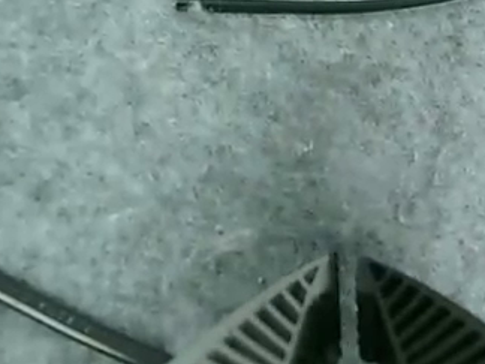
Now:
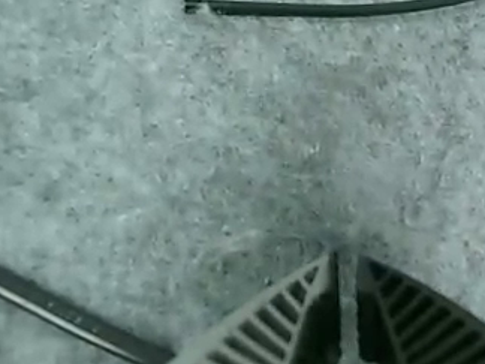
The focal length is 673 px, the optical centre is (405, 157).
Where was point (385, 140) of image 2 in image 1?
[379, 137]
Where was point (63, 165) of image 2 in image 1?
[54, 164]
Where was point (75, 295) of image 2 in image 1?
[67, 296]
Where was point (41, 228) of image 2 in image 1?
[32, 228]
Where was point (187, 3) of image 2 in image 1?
[179, 1]
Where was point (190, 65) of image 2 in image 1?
[182, 63]
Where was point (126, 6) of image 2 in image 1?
[117, 4]
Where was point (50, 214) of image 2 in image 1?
[41, 214]
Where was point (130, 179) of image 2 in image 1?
[122, 178]
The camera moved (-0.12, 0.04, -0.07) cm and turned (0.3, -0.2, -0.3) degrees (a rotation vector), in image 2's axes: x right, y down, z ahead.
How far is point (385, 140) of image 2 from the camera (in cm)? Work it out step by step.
In image 1: (379, 137)
Lens distortion: small
With the camera's turn undone = (379, 137) rotated by (-0.3, 0.2, 0.3) degrees = (381, 140)
Shift in x = 381 - 385 = -4 px, too small to triangulate
Depth by eye ≈ 20.0 cm
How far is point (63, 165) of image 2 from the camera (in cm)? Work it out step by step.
In image 1: (54, 164)
Lens distortion: small
With the camera's turn undone = (54, 164) rotated by (-0.3, 0.2, 0.3) degrees = (57, 166)
Shift in x = 57 - 63 = -6 px, too small to triangulate
Depth by eye ≈ 15.1 cm
